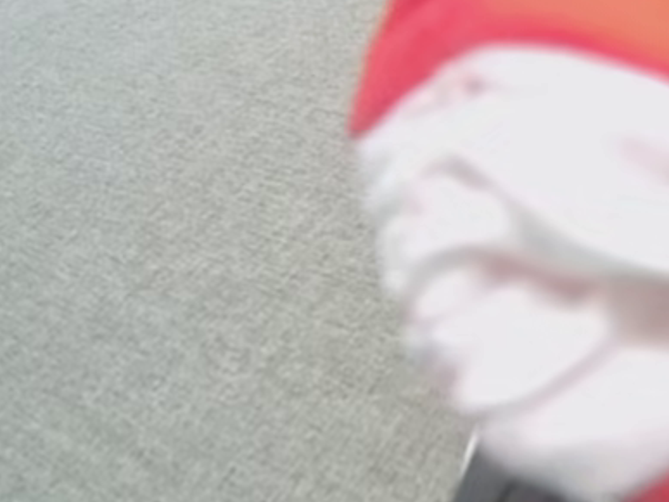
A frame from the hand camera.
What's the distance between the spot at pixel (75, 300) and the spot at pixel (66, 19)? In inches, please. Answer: approximately 7.4 inches
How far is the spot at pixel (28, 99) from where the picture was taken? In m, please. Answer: approximately 0.313 metres
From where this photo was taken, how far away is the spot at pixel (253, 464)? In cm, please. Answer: approximately 15.6 centimetres
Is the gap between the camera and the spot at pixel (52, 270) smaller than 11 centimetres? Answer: nope
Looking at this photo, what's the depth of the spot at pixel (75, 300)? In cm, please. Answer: approximately 21.4 centimetres
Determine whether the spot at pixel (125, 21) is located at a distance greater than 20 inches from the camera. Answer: nope
